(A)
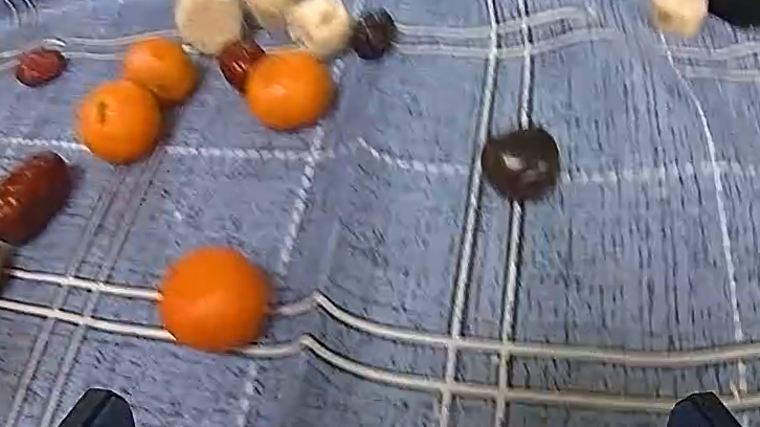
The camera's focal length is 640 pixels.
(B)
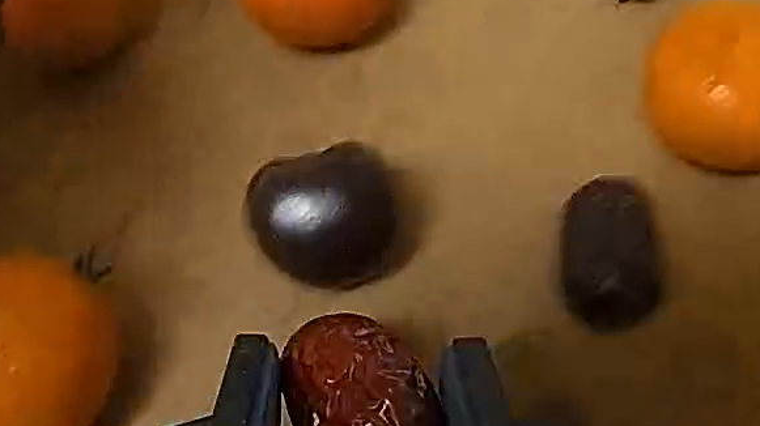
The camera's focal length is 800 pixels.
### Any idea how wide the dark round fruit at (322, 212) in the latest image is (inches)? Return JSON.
{"answer_in": 1.1}

